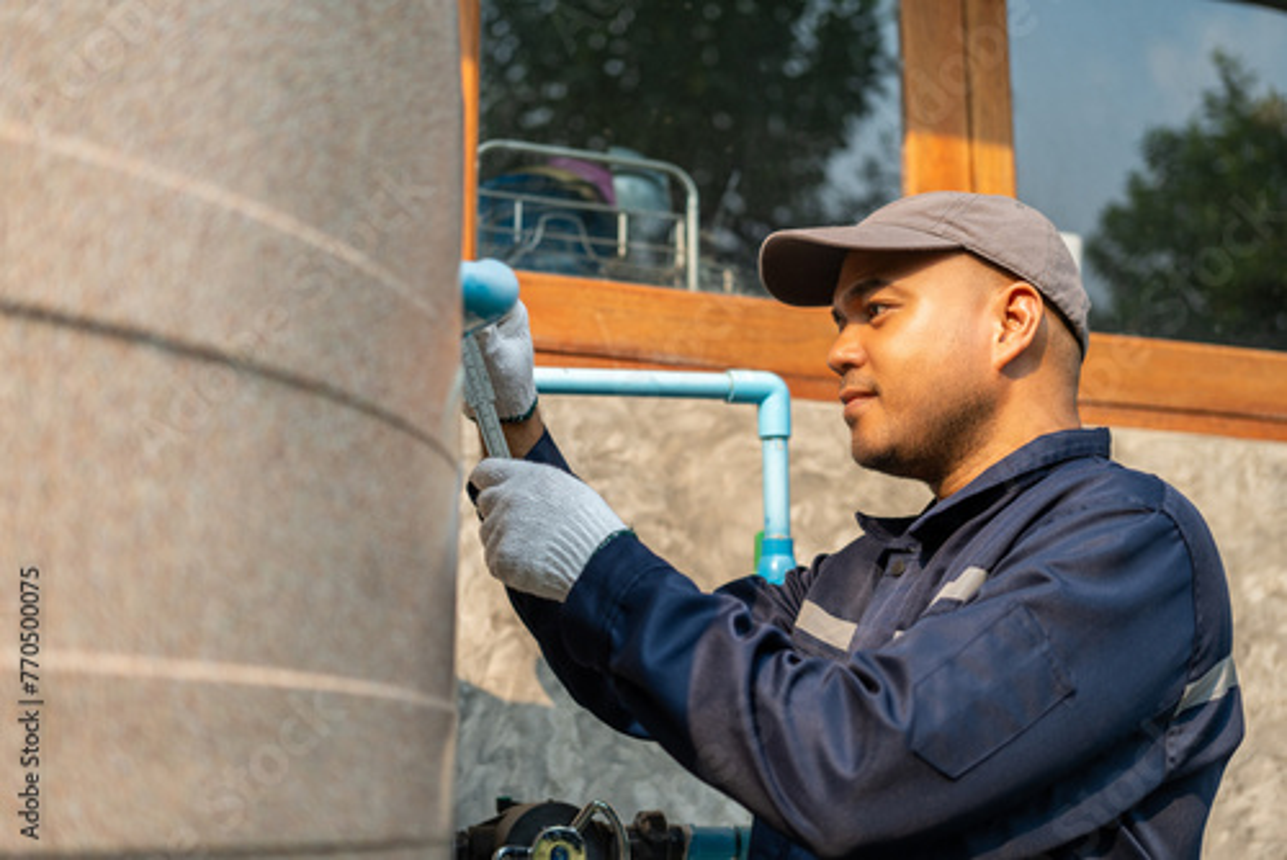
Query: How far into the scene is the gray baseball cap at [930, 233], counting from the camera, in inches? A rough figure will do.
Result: 75
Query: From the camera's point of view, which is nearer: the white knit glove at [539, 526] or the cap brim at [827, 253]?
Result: white knit glove
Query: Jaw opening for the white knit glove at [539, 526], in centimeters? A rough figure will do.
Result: 11
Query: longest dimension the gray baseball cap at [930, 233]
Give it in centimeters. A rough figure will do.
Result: 26
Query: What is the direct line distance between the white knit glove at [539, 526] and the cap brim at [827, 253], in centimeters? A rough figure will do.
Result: 48
